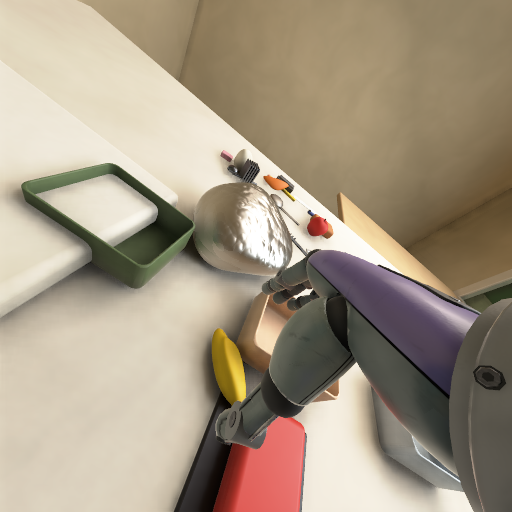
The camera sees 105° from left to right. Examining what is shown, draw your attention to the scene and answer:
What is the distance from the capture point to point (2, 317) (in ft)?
0.504

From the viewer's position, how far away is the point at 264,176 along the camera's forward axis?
0.591 m

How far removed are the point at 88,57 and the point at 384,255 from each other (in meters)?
1.459

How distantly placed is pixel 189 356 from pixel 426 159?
288.3 centimetres

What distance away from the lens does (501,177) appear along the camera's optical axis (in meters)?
1.972

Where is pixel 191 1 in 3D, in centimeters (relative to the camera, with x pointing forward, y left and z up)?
(182.6, 60.9, 240.4)

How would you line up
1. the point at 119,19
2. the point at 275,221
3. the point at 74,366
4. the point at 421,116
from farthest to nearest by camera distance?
the point at 421,116, the point at 119,19, the point at 275,221, the point at 74,366

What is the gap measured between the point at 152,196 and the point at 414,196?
2.926 meters

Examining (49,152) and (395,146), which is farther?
(395,146)

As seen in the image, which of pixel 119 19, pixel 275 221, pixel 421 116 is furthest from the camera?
pixel 421 116

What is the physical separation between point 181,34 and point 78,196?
2851 millimetres

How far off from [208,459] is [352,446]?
0.204 metres

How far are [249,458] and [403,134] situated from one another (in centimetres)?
279.1

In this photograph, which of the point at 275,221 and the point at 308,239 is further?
the point at 308,239

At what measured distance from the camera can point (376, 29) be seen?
1670 millimetres

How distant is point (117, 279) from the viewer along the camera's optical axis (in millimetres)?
215

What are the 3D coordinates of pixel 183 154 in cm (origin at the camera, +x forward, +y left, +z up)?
(43.8, 16.4, 23.0)

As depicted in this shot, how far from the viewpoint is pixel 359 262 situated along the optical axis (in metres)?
0.089

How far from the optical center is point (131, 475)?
0.473 feet

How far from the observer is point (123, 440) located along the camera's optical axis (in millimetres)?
152

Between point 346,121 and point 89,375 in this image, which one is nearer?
point 89,375

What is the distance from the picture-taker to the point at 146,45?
1.734m

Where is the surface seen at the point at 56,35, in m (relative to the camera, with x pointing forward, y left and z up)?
(0.432, 0.445, 0.492)
